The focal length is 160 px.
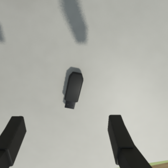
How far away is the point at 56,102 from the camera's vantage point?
20.0cm

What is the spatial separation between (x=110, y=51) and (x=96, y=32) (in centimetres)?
2.5

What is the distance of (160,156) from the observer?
251 millimetres

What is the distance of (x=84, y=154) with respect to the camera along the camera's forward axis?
24.9 centimetres

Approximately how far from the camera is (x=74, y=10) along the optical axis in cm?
14.8

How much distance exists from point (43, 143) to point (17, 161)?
0.217 feet

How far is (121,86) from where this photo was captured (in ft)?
0.619

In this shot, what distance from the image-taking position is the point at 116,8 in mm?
147

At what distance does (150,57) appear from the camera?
17.2 cm

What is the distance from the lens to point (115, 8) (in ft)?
0.483

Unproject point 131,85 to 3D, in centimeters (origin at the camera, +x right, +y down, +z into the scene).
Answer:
(5.6, 0.2, 18.8)

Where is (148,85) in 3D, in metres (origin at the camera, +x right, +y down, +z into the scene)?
(0.075, 0.002, 0.188)

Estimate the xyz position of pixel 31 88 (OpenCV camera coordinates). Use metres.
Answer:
(-0.063, 0.006, 0.189)

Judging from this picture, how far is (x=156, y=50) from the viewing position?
168mm
